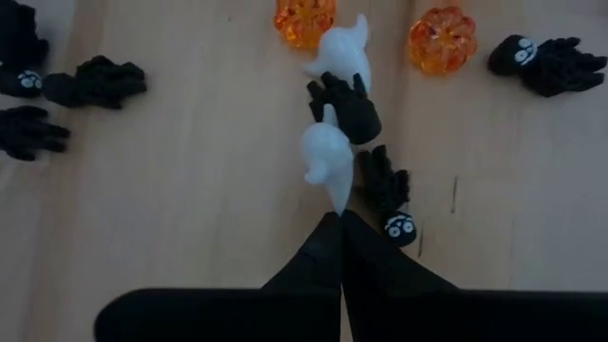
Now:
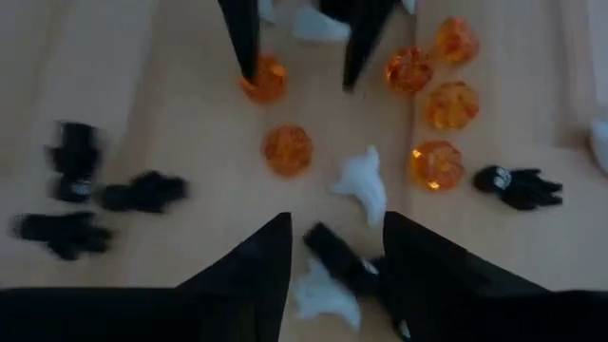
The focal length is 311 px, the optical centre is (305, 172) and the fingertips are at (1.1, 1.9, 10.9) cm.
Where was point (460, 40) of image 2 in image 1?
out of view
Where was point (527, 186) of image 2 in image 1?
[558, 60]
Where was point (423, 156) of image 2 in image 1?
[423, 26]
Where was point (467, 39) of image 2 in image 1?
out of view
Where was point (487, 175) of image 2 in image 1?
[507, 50]
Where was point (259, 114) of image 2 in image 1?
out of view
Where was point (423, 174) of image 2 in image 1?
[422, 49]
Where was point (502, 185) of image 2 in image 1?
[523, 58]
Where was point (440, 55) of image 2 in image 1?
out of view
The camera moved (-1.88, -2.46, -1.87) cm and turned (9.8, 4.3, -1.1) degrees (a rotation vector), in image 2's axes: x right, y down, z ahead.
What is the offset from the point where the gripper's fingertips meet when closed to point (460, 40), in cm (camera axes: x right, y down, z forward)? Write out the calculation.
Same point in image 1: out of view, so can't triangulate
Estimated depth ≈ 15.3 cm
Right of the camera = (x - centre x) × depth / focal length = (460 - 305) × 15.3 / 311 = 7.6 cm
Down from the camera = (y - centre y) × depth / focal length = (40 - 172) × 15.3 / 311 = -6.5 cm
Offset = (right, down, depth) - fingertips = (7.6, -6.5, 15.3) - (1.1, 1.9, 10.9) = (6.5, -8.4, 4.4) cm
Would closing now pinch that exact spot? no
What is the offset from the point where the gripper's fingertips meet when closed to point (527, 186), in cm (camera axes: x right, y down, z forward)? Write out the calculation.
Same point in image 1: (558, 60)
Lens distortion: small
With the camera's turn undone = (558, 60) rotated by (-9.8, -4.3, 1.1) degrees = (513, 126)
Disparity in y = 126 - 186 = -60 px
Pixels from centre = 126 - 172 = -46 px
Depth = (focal length × move down - pixels from centre × move ahead) / disparity = (311 × (-2.46) - (-46) × (-1.87)) / (-60) = (-765.06 - 86.02) / (-60) = -851.08 / (-60) = 14.2 cm
Right of the camera ≈ 10.3 cm
Down from the camera ≈ 0.7 cm
Offset = (right, down, depth) - fingertips = (10.3, 0.7, 14.2) - (1.1, 1.9, 10.9) = (9.2, -1.2, 3.3) cm
Would closing now pinch that exact spot? no
